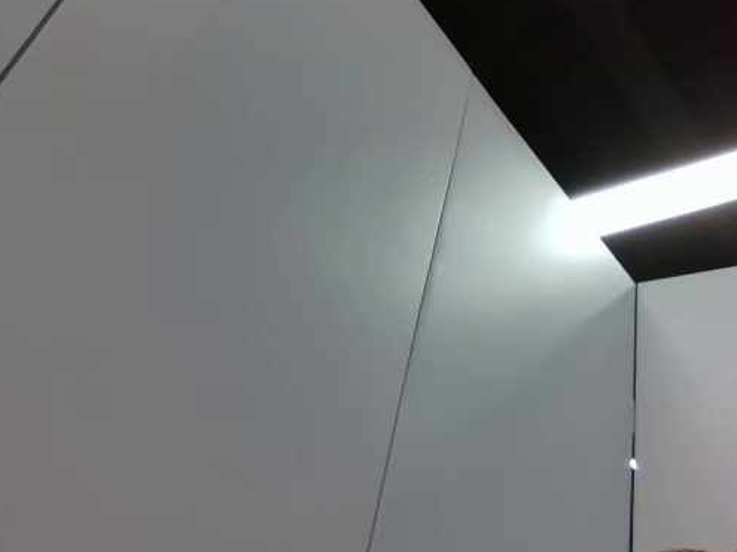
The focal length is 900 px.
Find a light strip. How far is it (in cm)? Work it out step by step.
Position in the image: (710, 183)
Opposite edges: (692, 163), (705, 209)
Span in the image = √((705 − 692)² + (209 − 163)²) = 48 px
True span ≈ 16.4 cm
Distance from the camera = focal length × true span ÷ span in the image = 900 × 16.4 ÷ 48 = 307.5 cm
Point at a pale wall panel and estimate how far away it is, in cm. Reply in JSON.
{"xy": [161, 296], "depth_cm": 57.9}
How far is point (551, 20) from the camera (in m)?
2.68
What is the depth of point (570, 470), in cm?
96.0
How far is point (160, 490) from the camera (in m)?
0.54
